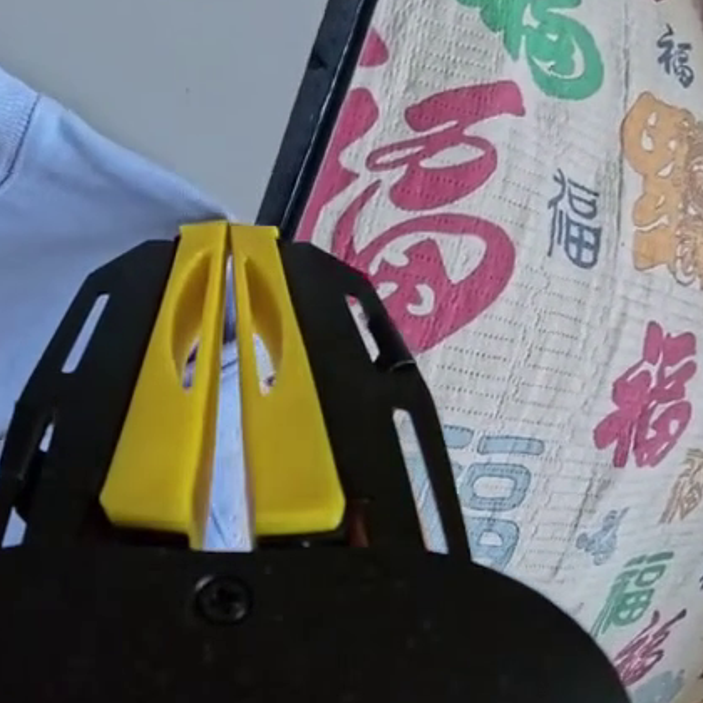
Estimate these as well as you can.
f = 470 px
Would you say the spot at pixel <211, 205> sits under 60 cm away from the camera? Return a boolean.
true

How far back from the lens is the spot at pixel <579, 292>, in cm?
~45.2 cm

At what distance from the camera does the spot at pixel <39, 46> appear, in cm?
~27.9 cm

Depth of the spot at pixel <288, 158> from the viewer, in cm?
~34.7 cm

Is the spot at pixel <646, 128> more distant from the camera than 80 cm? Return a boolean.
false

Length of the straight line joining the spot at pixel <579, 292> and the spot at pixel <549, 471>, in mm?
~177 mm

